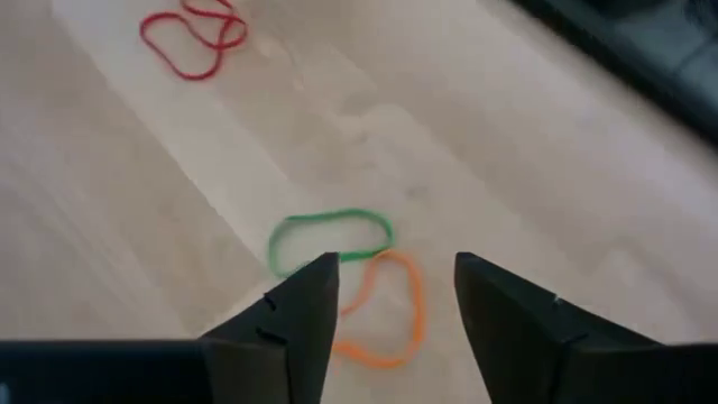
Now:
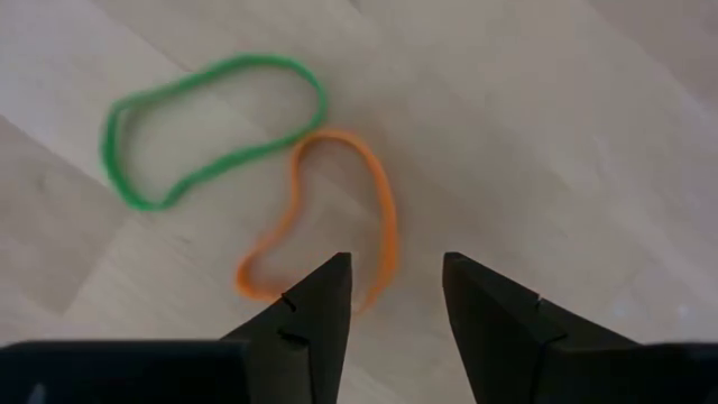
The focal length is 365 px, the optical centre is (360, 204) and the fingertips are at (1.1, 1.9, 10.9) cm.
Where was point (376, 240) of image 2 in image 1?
[410, 322]
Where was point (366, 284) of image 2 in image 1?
[400, 351]
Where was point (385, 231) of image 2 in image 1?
[416, 318]
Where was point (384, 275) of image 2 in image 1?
[413, 347]
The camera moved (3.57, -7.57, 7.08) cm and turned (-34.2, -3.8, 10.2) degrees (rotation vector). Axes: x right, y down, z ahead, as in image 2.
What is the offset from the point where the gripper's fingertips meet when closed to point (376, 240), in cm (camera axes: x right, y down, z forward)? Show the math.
In image 1: (410, 322)
Lens distortion: small
Corrected for the turn = (410, 322) rotated by (34.2, 3.8, -10.2) degrees = (436, 85)
Shift in y = 85 - 240 = -155 px
Pixels from centre = 85 - 204 = -119 px
Depth = (focal length · move down - pixels from centre · move ahead) / shift = (365 · (-7.57) - (-119) · 7.08) / (-155) = (-2763.05 - (-842.52)) / (-155) = -1920.53 / (-155) = 12.4 cm
Right of the camera = (x - centre x) · depth / focal length = (376 - 360) · 12.4 / 365 = 0.5 cm
Down from the camera = (y - centre y) · depth / focal length = (240 - 204) · 12.4 / 365 = 1.2 cm
Offset = (right, down, depth) - fingertips = (0.5, 1.2, 12.4) - (1.1, 1.9, 10.9) = (-0.6, -0.7, 1.5) cm
Is that point where the fingertips would close? no
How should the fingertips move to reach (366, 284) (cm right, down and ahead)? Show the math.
In image 1: (400, 351)
Lens distortion: small
Corrected for the turn = (400, 351) rotated by (34.2, 3.8, -10.2) degrees = (428, 115)
Shift in y = 115 - 284 = -169 px
Pixels from centre = 115 - 204 = -89 px
Depth = (focal length · move down - pixels from centre · move ahead) / shift = (365 · (-7.57) - (-89) · 7.08) / (-169) = (-2763.05 - (-630.12)) / (-169) = -2132.93 / (-169) = 12.6 cm
Right of the camera = (x - centre x) · depth / focal length = (366 - 360) · 12.6 / 365 = 0.2 cm
Down from the camera = (y - centre y) · depth / focal length = (284 - 204) · 12.6 / 365 = 2.8 cm
Offset = (right, down, depth) - fingertips = (0.2, 2.8, 12.6) - (1.1, 1.9, 10.9) = (-0.9, 0.9, 1.7) cm
Is that point where the fingertips would close? maybe
